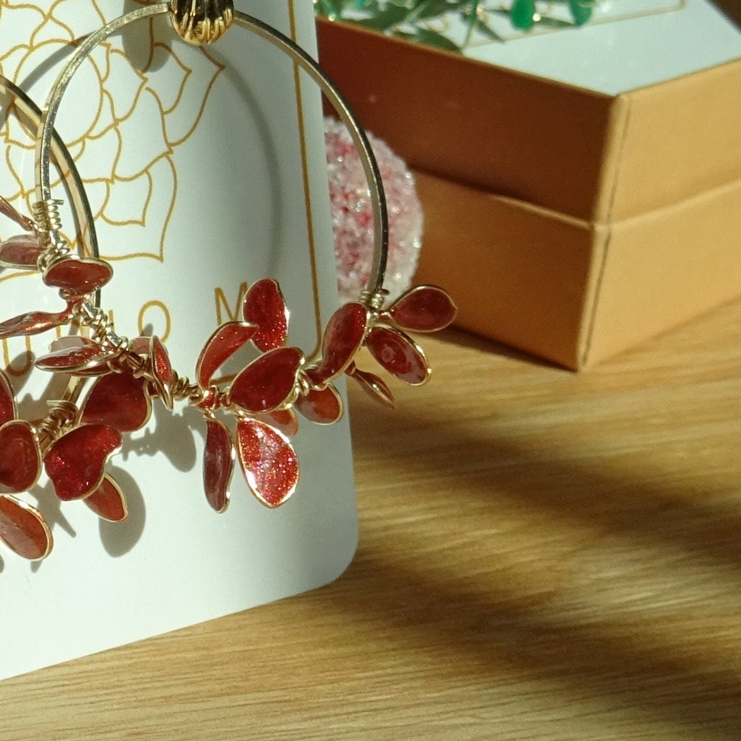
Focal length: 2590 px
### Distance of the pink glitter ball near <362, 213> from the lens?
Estimated at 29 cm.

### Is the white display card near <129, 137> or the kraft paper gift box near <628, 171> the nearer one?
The white display card.

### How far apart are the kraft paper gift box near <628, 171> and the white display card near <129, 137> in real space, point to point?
Roughly 7 cm in a straight line.

